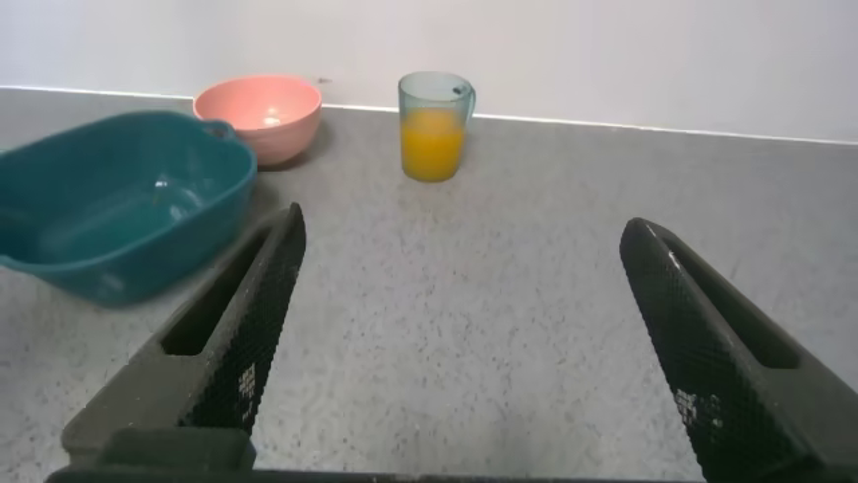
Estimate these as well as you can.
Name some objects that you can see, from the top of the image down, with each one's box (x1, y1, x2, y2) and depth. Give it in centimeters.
- glass mug: [398, 71, 476, 182], 46.9 cm
- pink bowl: [193, 75, 322, 165], 58.1 cm
- teal plastic basin: [0, 111, 256, 306], 45.8 cm

